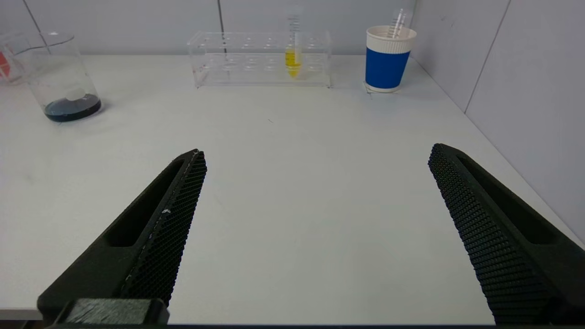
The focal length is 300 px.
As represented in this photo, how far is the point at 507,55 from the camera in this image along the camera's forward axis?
354mm

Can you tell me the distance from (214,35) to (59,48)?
0.328m

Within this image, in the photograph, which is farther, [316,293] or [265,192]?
[265,192]

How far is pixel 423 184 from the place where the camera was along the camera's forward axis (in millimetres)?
323

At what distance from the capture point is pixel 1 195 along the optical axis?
309 mm

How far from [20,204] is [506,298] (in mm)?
401

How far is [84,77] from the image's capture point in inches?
16.79

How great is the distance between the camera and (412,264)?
9.67 inches

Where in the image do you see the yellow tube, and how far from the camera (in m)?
(293,57), 0.496 m

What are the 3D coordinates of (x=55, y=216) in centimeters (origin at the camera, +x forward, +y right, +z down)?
(28.6, -23.2, 4.7)

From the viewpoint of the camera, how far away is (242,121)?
1.407ft

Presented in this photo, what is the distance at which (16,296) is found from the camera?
22.3 cm

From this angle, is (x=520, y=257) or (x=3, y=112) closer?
(x=520, y=257)

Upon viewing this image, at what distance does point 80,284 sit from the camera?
0.218ft

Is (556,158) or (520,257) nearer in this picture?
(520,257)

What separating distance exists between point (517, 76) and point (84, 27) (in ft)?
2.604

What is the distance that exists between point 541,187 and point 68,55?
58.9 centimetres

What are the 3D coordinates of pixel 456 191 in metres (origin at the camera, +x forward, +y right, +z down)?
(0.105, 0.057, 0.008)

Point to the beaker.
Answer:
[59,78]
